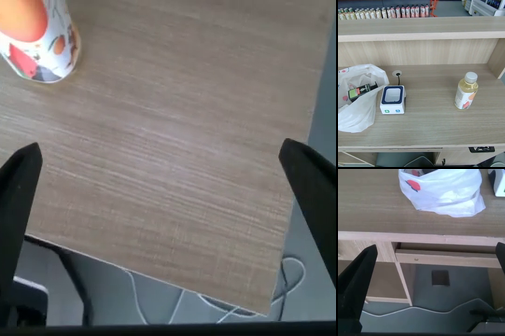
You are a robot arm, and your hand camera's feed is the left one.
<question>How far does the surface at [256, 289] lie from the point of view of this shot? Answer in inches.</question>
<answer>Roughly 10.6in.</answer>
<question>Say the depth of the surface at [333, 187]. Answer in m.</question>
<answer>I'd estimate 0.094m.</answer>
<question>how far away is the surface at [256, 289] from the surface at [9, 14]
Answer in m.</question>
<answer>Looks like 0.285m.</answer>
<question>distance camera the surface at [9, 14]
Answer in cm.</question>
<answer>It's 19.4cm away.</answer>
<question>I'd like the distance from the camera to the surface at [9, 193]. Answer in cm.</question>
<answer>Roughly 8.7cm from the viewpoint.</answer>
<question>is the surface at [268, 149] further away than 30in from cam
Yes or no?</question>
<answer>no</answer>
